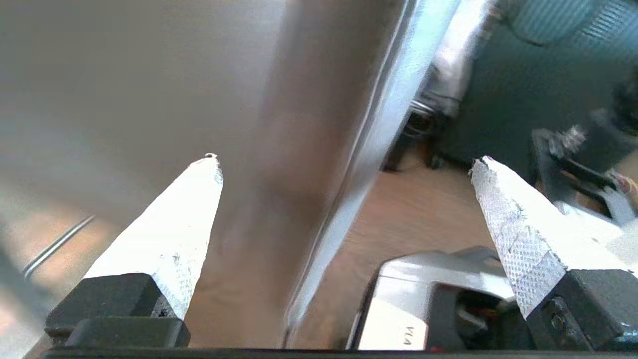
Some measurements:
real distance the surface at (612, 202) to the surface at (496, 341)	28.4 cm
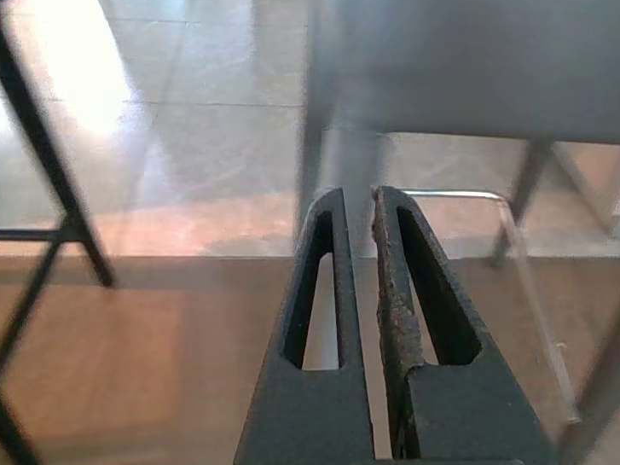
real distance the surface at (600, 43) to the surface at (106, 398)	76.8 cm
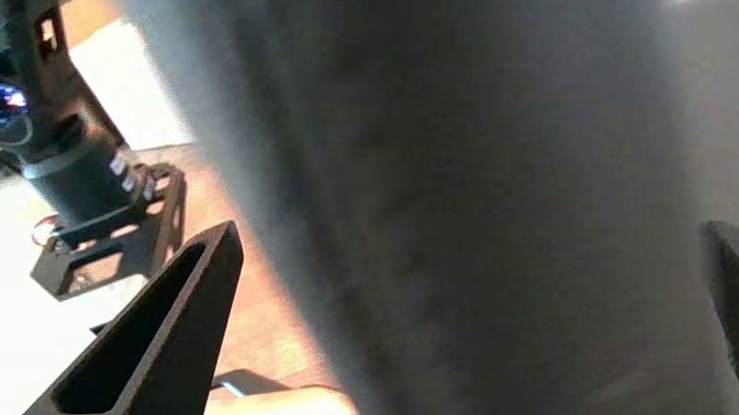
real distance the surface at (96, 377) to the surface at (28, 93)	56.8 cm
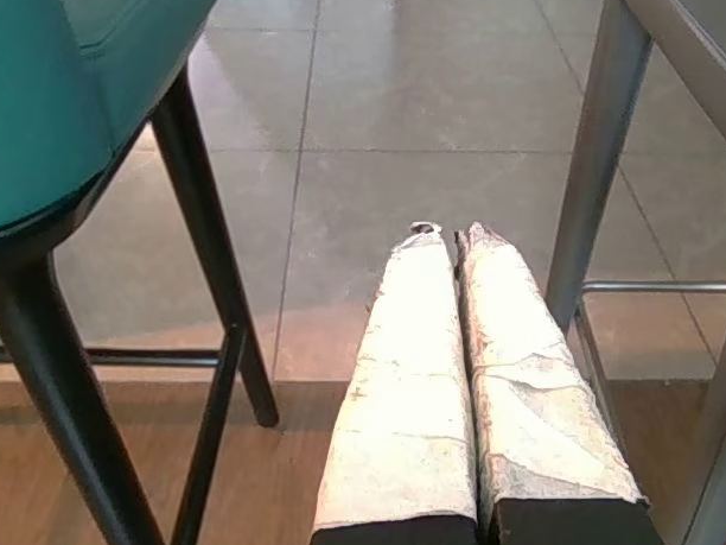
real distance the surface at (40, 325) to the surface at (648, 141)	131.1 cm
